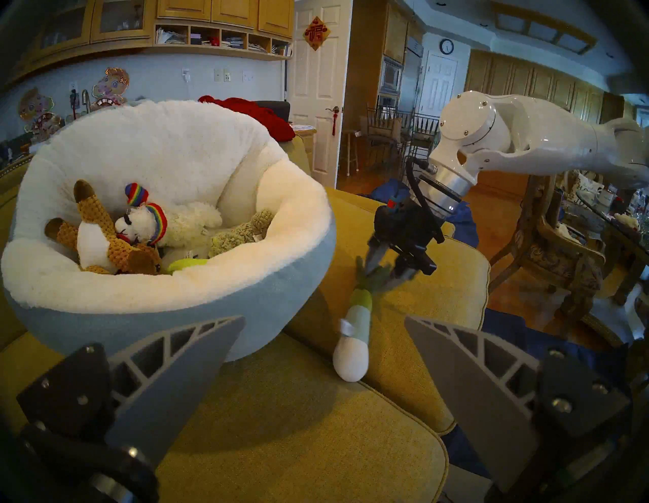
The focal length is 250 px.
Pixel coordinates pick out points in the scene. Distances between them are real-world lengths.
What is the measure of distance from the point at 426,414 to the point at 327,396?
0.538 feet

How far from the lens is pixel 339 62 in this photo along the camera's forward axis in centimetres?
218.4

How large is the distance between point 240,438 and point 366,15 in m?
4.212

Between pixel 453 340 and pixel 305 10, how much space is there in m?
3.181

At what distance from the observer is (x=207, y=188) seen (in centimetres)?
42.3

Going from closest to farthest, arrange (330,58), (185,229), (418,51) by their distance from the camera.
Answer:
(185,229)
(330,58)
(418,51)

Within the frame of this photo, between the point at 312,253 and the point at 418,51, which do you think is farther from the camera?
the point at 418,51

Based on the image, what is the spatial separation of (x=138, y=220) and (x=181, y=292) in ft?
0.645

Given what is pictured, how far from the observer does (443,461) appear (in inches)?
10.69

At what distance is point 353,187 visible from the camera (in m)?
3.158

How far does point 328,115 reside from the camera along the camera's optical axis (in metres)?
2.497

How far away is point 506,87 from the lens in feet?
13.060

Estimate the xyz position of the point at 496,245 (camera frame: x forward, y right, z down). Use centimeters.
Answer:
(220.8, 163.8, -7.1)

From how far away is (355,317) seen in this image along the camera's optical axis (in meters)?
0.393

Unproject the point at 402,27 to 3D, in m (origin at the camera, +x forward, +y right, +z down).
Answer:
(3.035, 1.147, -3.292)

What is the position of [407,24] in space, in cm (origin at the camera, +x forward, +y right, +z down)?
(311.9, 126.3, -346.4)

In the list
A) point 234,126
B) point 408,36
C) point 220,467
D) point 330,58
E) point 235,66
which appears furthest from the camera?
point 408,36

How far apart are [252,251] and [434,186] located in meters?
0.264

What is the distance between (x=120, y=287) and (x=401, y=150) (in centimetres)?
413.2

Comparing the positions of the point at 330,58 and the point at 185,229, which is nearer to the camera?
the point at 185,229

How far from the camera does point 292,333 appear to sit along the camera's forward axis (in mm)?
444

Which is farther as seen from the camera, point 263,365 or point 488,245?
point 488,245

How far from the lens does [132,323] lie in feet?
0.575
